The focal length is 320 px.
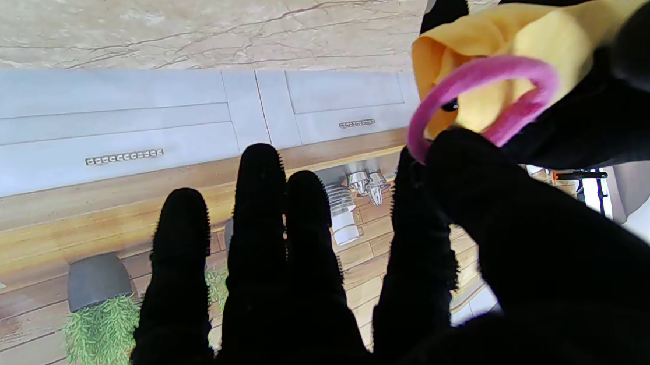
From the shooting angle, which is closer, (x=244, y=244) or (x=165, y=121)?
(x=244, y=244)

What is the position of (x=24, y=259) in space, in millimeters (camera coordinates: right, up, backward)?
(-296, -76, -300)

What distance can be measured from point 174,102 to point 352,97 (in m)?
0.29

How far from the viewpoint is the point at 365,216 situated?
0.52 metres

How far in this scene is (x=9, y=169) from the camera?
29.4 cm

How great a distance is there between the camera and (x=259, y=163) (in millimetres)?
110

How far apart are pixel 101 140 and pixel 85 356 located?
227 mm

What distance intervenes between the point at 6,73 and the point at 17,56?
45mm

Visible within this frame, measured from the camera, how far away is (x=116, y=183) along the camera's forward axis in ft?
1.14

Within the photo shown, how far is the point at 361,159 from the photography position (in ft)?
1.76

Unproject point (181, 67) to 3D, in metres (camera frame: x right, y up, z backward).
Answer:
(-0.171, 0.136, -0.365)

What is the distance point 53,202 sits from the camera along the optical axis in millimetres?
314

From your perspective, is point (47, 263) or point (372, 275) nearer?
point (47, 263)

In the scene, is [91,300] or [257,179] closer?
[257,179]

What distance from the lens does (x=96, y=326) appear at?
32.8 centimetres

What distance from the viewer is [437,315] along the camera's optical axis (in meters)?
0.10

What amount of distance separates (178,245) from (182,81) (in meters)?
0.35

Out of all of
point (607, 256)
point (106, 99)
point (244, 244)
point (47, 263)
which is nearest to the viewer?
point (607, 256)

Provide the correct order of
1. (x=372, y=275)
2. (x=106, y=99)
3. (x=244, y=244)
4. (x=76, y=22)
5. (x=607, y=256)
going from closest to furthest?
(x=607, y=256)
(x=244, y=244)
(x=76, y=22)
(x=106, y=99)
(x=372, y=275)

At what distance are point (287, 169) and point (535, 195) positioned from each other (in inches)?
16.28

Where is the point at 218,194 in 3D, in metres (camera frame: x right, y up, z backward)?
(-0.138, -0.015, -0.409)

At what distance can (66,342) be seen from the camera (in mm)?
314

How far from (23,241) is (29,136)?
0.344 ft
